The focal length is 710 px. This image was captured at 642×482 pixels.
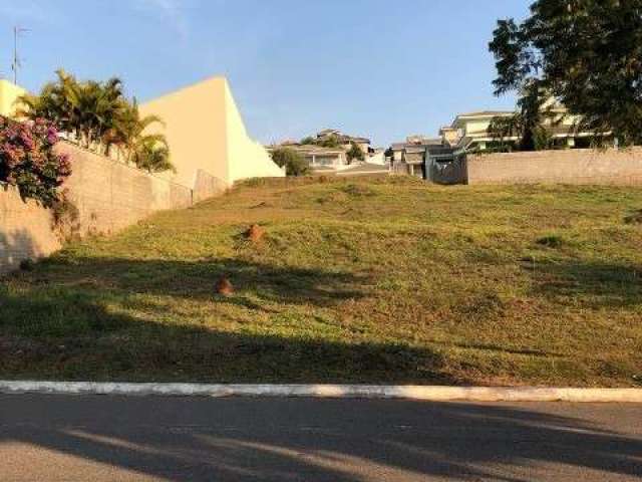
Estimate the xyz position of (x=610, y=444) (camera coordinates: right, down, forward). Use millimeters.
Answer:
(2182, 1532, 5336)

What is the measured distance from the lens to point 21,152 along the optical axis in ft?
37.2

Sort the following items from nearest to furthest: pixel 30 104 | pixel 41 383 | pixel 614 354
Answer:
1. pixel 41 383
2. pixel 614 354
3. pixel 30 104

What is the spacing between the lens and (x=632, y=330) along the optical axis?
953cm

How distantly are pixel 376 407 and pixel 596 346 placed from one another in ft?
12.4

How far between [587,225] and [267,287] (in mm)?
8883

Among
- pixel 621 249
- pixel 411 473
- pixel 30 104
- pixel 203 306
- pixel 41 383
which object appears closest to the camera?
pixel 411 473

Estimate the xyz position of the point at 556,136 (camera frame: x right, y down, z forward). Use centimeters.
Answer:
(1341, -598, 4034)

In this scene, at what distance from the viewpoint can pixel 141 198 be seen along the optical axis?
69.1 ft

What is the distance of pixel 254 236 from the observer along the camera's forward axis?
15773mm

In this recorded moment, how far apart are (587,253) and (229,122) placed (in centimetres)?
2784

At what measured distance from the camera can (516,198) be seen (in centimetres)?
2328

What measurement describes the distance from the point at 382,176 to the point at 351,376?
32.1m

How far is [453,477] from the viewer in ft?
14.9

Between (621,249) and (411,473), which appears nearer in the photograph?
(411,473)

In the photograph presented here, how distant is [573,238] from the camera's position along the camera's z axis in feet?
48.4

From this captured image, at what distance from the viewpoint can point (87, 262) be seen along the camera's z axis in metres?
14.2

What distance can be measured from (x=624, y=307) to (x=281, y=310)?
16.8 feet

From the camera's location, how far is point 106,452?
5.06 metres

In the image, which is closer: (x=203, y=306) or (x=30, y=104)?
(x=203, y=306)

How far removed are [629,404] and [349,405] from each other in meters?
2.72

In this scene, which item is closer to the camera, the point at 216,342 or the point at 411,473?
the point at 411,473

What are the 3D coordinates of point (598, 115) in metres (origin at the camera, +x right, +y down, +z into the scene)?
(3.43, -1.54, 8.75)
